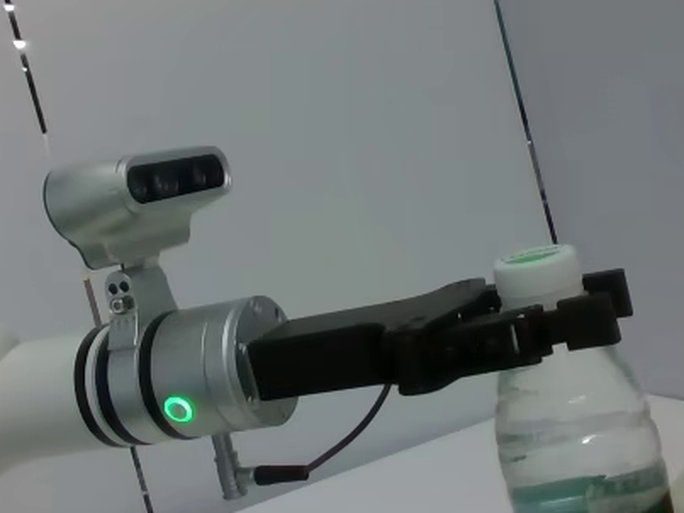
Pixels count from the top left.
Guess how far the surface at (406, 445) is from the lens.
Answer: 0.892m
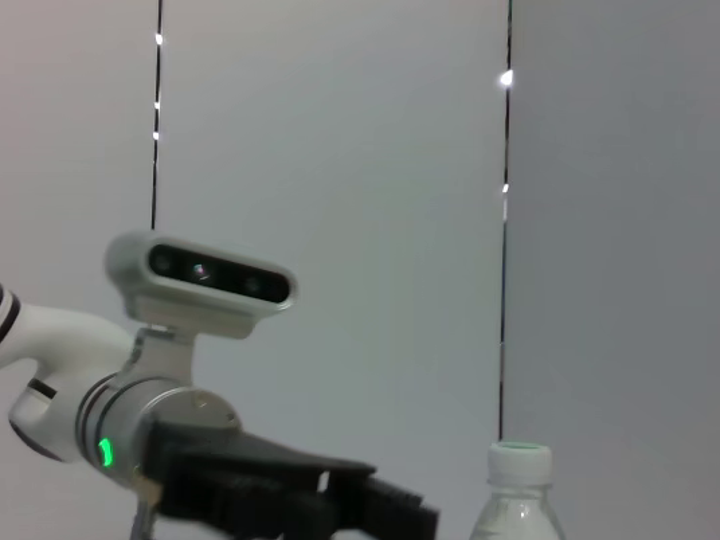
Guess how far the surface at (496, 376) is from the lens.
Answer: 0.957m
